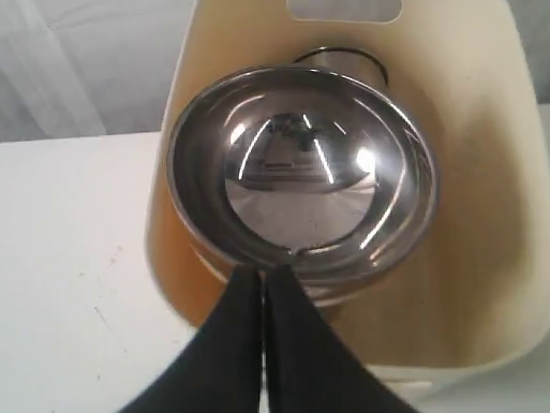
> Please report the distance between the lens and point (95,247). Answer in cm. Leave out the unit.
38.8
> Can you tell how far point (229,148) is from the camera? Answer in cm. Leave out the unit.
25.9
> Find the real distance, not the image one, between point (409,90) and point (176,220). Answer in cm. Leave out the unit.
22.3
> From the camera, how far is point (437,398)? Answer in cm. Leave out the unit.
34.2
